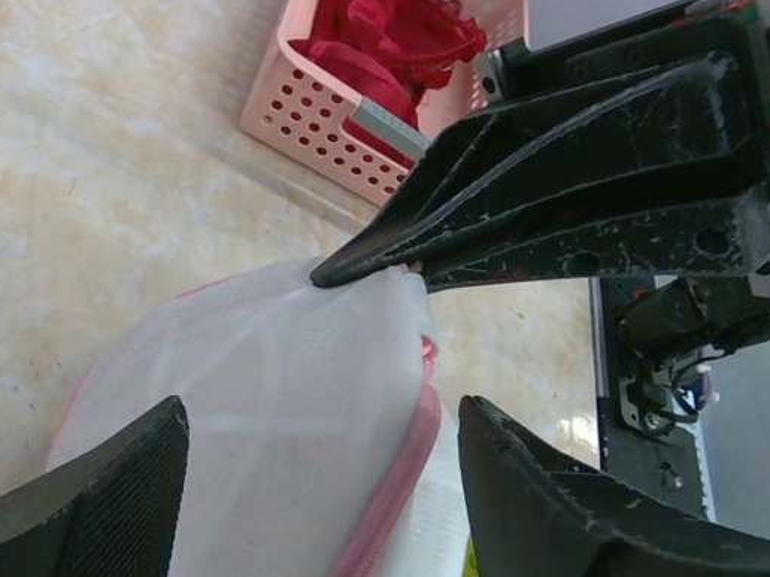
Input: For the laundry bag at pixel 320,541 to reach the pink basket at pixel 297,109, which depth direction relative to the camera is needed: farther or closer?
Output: farther
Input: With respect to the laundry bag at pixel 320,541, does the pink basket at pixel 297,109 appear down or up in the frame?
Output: up
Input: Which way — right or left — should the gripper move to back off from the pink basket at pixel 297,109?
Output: right
